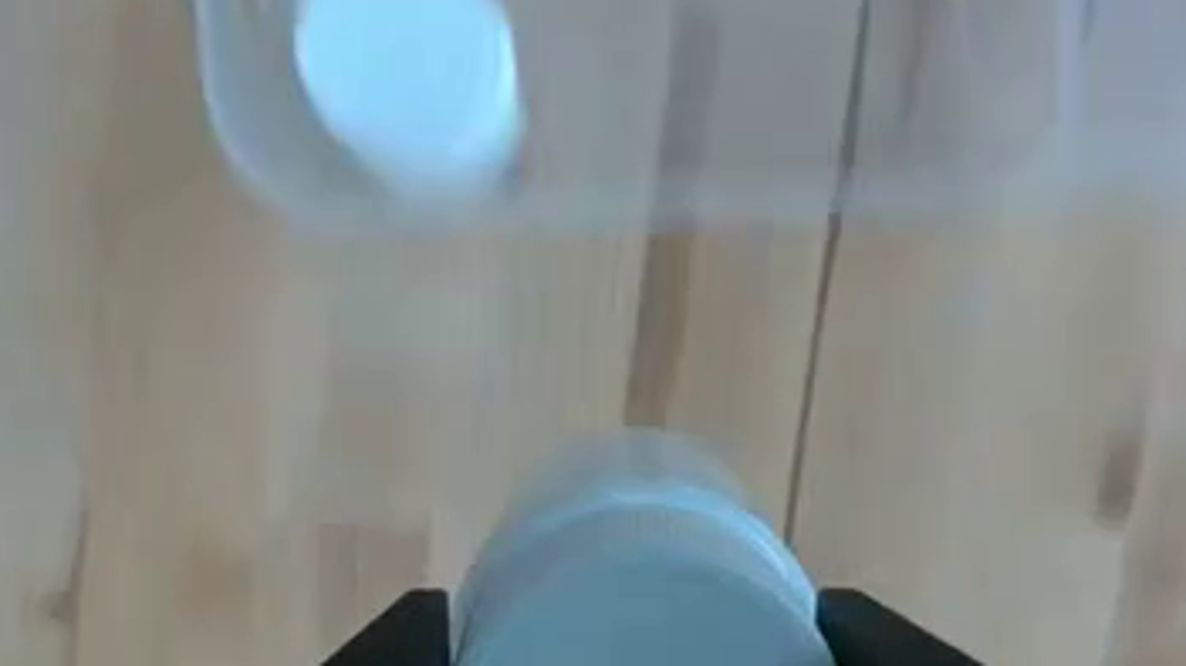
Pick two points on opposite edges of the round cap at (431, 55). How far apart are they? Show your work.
True size: about 3.7 cm
Opposite edges: (301, 74), (512, 44)
Size in the image = sqrt((512 - 301)^2 + (74 - 44)^2) = 213 px
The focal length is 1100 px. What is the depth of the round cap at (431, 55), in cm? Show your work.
Depth = focal length * true size / size in the image = 1100 * 3.7 / 213 = 19.1 cm
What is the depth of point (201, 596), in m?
0.281
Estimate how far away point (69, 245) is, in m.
0.270
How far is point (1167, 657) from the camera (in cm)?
28.6
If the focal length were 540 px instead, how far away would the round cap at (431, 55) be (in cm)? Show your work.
Depth = focal length * true size / size in the image = 540 * 3.7 / 213 = 9.4 cm
